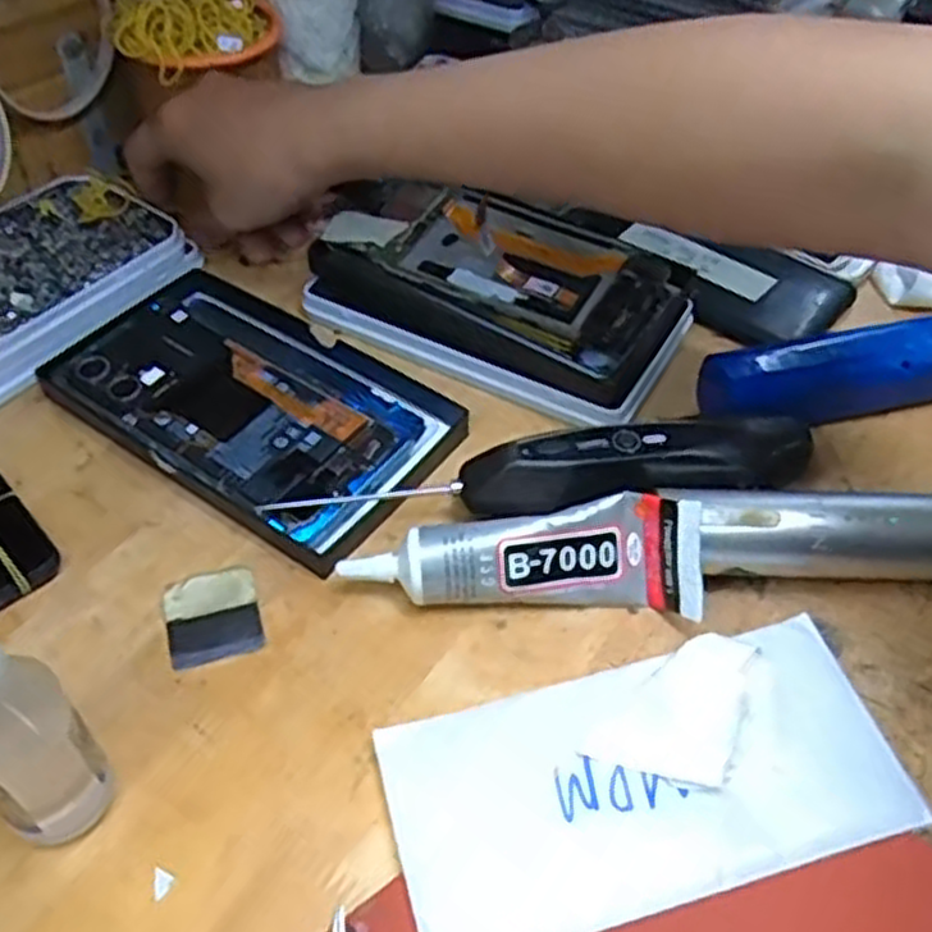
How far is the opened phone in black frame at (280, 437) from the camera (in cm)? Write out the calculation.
Endpoints: (111, 320), (395, 509)
True span ~ 15.7 cm
Apparent span = sqrt((395 - 111)**2 + (509 - 320)**2) = 341 px
Focal length ~ 930 px
Depth = focal length * true span / apparent span = 930 * 15.7 / 341 = 42.8 cm
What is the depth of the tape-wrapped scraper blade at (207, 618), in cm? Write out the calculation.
Endpoints: (165, 627), (258, 606)
True span ~ 3.7 cm
Apparent span = sqrt((258 - 165)**2 + (627 - 606)**2) = 95 px
Depth = focal length * true span / apparent span = 930 * 3.7 / 95 = 36.2 cm
